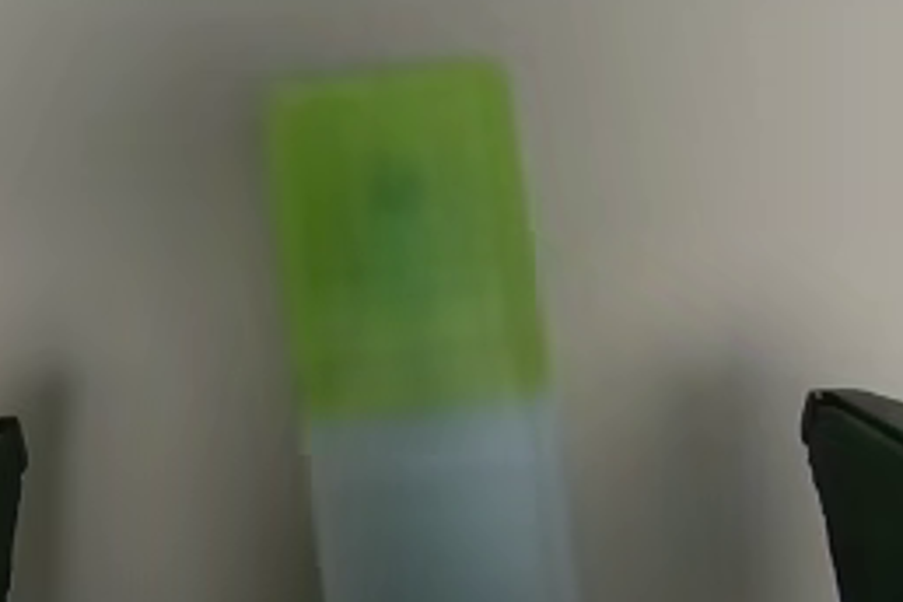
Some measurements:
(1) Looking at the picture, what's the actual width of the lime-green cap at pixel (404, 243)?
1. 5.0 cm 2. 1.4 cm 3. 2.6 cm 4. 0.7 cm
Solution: 3. 2.6 cm
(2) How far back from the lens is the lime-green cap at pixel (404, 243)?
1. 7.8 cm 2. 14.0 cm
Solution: 2. 14.0 cm
